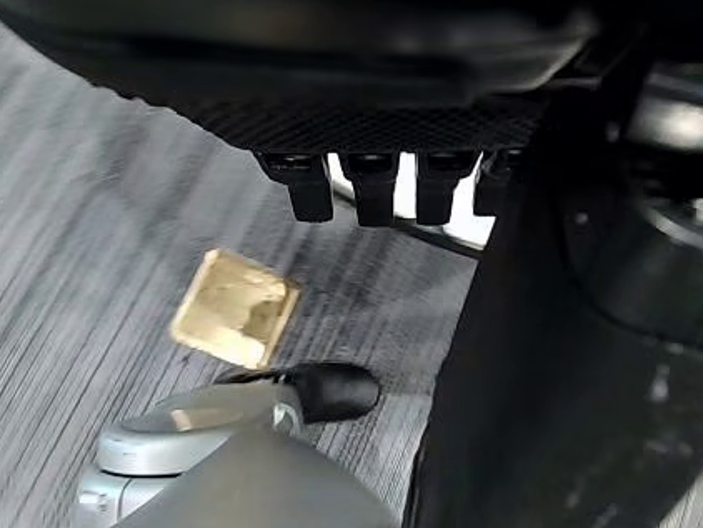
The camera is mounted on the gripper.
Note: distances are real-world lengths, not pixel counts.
As the crow flies, the spot at pixel (37, 358) to the spot at pixel (463, 327) is 68.6 cm.
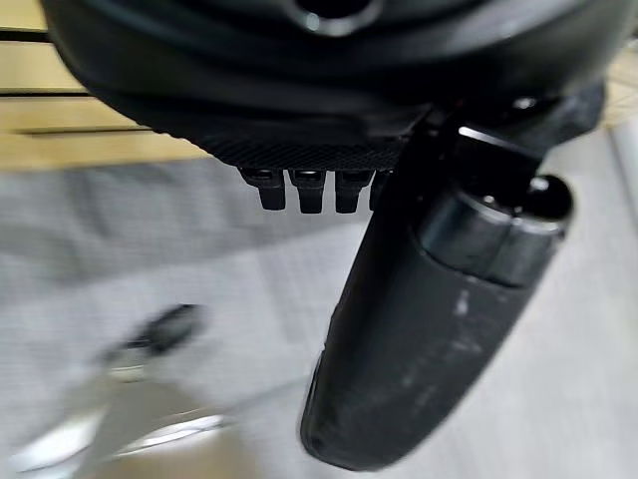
As the crow flies, the spot at pixel (267, 110) to the spot at pixel (240, 342) is 68.2 cm.
